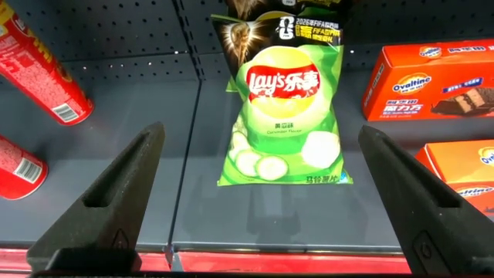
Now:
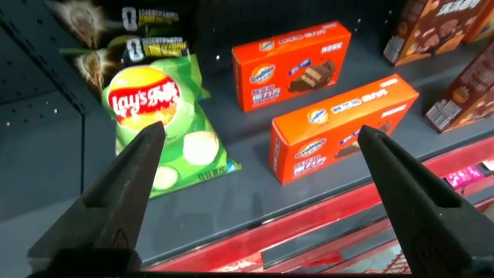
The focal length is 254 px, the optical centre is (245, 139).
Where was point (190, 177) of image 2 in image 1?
[298, 177]
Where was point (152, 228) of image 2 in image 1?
[244, 214]
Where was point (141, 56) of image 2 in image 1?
[290, 37]
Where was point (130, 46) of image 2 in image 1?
[283, 24]
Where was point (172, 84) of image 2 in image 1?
[315, 74]
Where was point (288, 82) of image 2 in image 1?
[436, 100]
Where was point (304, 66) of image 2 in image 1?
[469, 85]
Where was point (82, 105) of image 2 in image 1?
[203, 71]
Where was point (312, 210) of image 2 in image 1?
hidden
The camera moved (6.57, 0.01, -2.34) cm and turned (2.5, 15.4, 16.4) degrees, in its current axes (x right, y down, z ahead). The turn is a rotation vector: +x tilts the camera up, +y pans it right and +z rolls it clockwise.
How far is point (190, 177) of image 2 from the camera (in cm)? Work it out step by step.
Match in image 1: (298, 177)
Lens distortion: small
With the camera's turn undone = (298, 177) rotated by (-2.5, -15.4, -16.4) degrees = (240, 181)
Parallax in x = 240 - 190 = 50 px
Pixels from centre = 240 - 245 = -5 px
Depth = (focal length · move right - pixels from centre · move ahead) / parallax = (254 · 6.57 - (-5) · (-2.34)) / 50 = (1668.78 - 11.7) / 50 = 1657.08 / 50 = 33.1 cm
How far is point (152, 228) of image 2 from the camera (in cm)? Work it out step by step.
Match in image 1: (244, 214)
Lens distortion: small
With the camera's turn undone = (244, 214) rotated by (-2.5, -15.4, -16.4) degrees = (199, 235)
Parallax in x = 199 - 152 = 47 px
Pixels from centre = 199 - 245 = -46 px
Depth = (focal length · move right - pixels from centre · move ahead) / parallax = (254 · 6.57 - (-46) · (-2.34)) / 47 = (1668.78 - 107.64) / 47 = 1561.14 / 47 = 33.2 cm
